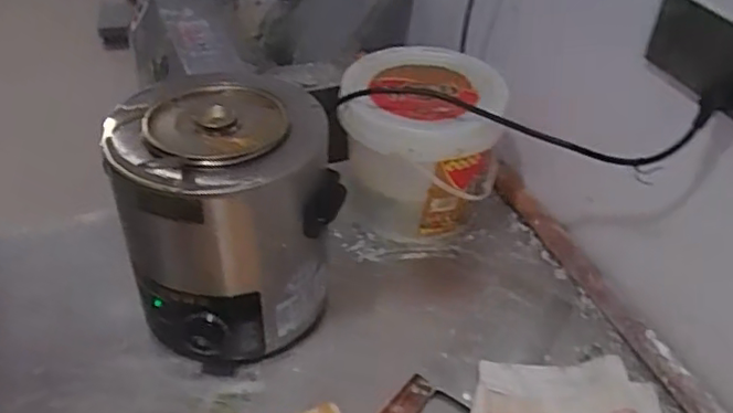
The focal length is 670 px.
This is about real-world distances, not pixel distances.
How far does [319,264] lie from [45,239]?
453 millimetres

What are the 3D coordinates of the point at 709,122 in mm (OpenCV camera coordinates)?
(334, -82, 658)

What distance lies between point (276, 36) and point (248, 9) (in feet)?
0.282

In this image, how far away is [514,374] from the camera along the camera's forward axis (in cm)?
80.5

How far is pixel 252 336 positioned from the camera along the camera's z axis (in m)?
0.778

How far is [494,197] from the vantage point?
1049 mm

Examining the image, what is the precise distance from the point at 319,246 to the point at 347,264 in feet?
0.637

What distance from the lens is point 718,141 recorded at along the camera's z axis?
0.675m

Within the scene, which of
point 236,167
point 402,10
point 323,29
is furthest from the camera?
point 323,29

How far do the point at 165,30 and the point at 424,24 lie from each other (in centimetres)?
54.5

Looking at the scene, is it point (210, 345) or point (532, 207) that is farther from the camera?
point (532, 207)

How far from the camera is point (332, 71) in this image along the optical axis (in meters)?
1.225

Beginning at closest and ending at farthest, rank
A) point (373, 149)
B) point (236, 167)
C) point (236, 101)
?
point (236, 167) → point (236, 101) → point (373, 149)

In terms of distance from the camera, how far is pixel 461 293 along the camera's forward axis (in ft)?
2.997

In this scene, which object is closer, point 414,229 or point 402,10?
point 414,229

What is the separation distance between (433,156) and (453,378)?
0.886 ft

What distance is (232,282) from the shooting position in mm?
713

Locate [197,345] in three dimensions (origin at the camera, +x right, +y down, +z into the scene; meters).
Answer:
(-0.190, 0.155, 0.758)

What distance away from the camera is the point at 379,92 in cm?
89.0

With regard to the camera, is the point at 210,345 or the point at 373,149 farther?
the point at 373,149

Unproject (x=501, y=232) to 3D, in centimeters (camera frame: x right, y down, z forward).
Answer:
(20.1, 3.9, 100.2)

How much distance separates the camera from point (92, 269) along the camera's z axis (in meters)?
0.926

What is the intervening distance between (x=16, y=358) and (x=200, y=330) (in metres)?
0.286
